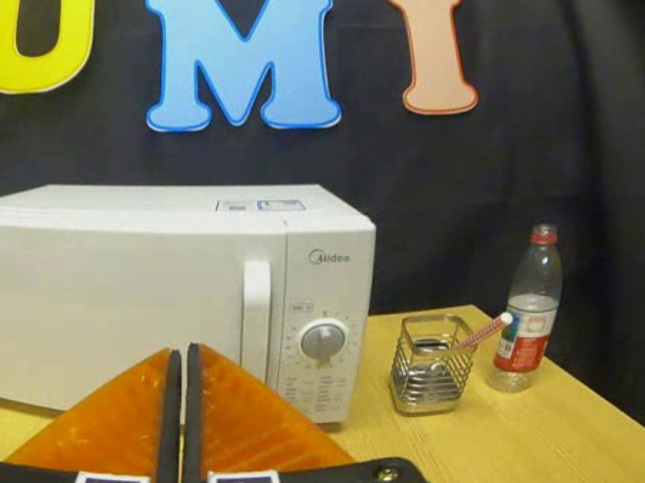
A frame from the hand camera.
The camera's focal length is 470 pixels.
Is the white microwave @ (x=120, y=283) further away from the camera than the spot at pixel (x=388, y=27)? Format: JSON
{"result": false}

Find how much deeper the spot at pixel (x=494, y=120) is than the spot at pixel (x=132, y=316) in this image. I need it in centimetres. Roughly is fine. Format: JSON
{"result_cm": 47}

Compute the depth of the spot at pixel (x=462, y=55) in camera coordinates. I need it in centimetres. Roughly is fine. Format: JSON
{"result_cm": 80}

What's the z-distance of the grey dial @ (x=322, y=339) from the camera? I need it in centimetres. Roughly is fine. Format: JSON
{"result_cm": 36}

